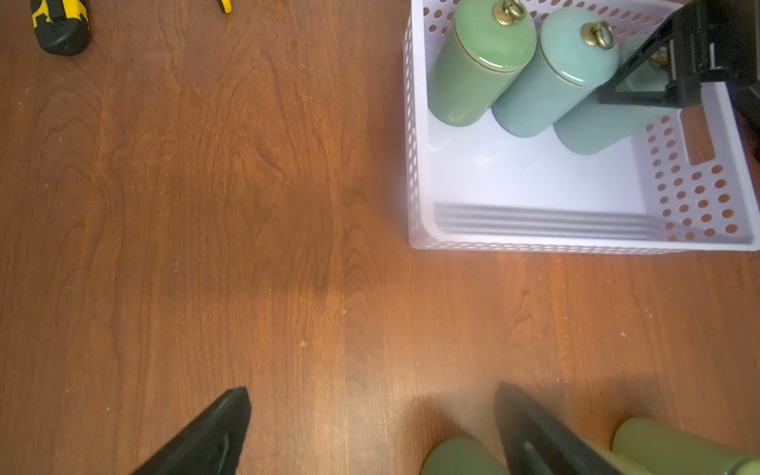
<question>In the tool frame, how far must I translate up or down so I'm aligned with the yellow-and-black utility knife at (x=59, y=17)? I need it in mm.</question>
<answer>151 millimetres up.</answer>
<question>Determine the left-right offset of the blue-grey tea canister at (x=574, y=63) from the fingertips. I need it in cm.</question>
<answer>17.9 centimetres to the right.</answer>
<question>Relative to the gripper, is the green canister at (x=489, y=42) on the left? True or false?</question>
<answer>False.</answer>
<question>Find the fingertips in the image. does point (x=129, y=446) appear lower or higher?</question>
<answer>Lower.</answer>
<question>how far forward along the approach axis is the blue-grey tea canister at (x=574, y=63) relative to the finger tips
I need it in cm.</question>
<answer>21.9 centimetres.</answer>
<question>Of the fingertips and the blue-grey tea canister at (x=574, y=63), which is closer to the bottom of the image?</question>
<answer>The fingertips.</answer>
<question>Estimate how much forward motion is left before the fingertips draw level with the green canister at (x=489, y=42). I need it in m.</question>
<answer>0.213 metres.</answer>
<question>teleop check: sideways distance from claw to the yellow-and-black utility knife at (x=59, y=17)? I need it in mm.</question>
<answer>289 millimetres to the left.</answer>
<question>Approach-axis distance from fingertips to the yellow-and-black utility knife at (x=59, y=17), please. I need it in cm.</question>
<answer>24.4 centimetres.</answer>
